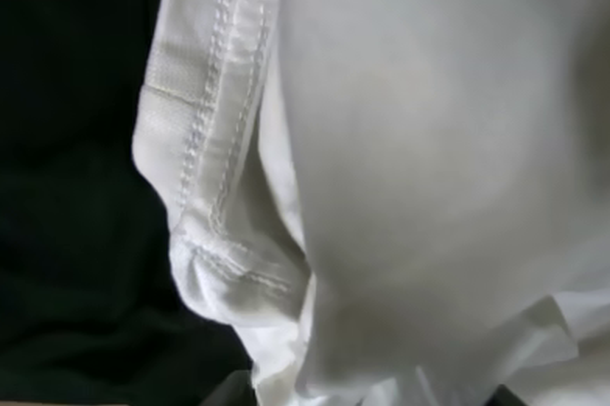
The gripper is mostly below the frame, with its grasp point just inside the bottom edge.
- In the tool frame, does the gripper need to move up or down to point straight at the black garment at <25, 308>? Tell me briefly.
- It's down in the gripper's frame.
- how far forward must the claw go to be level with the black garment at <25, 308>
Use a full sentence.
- The axial distance from the jaws to the black garment at <25, 308> is 0.101 m.
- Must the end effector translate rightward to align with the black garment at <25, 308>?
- No
